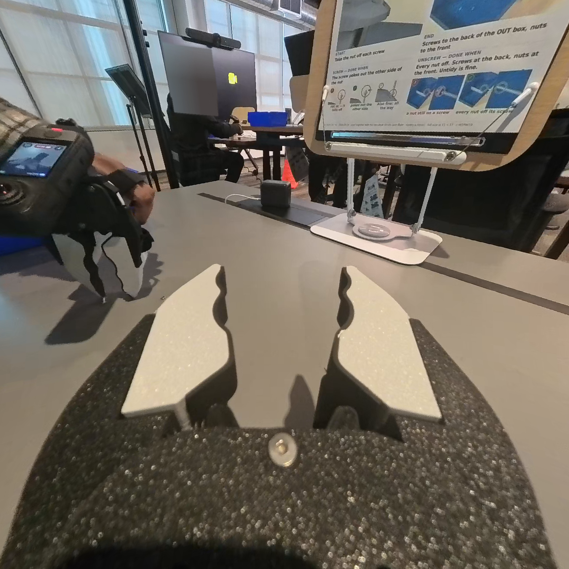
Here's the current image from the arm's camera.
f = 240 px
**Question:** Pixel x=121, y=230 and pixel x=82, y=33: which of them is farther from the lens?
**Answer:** Pixel x=82, y=33

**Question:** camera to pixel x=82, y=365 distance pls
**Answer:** About 23 centimeters

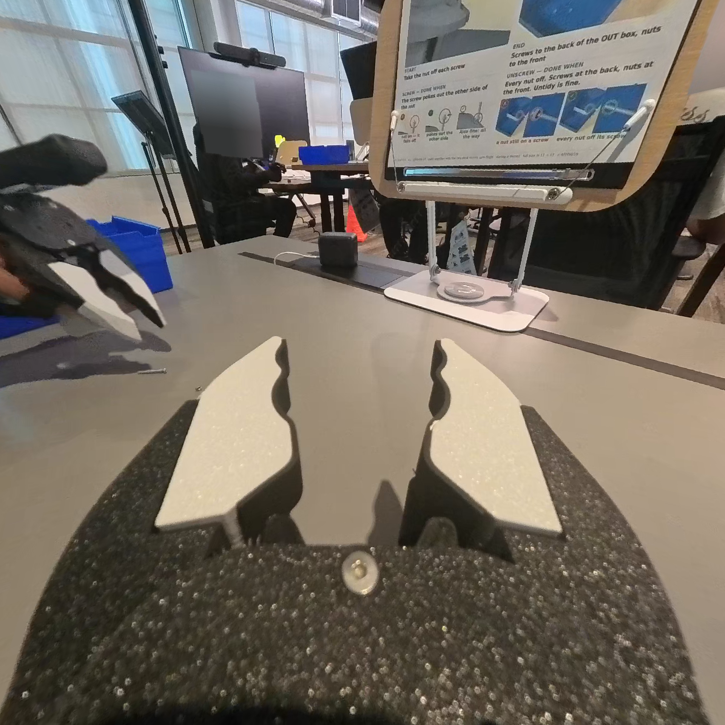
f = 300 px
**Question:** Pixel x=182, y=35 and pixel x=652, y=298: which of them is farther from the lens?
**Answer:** Pixel x=182, y=35

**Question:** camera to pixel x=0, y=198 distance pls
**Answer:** About 26 centimeters

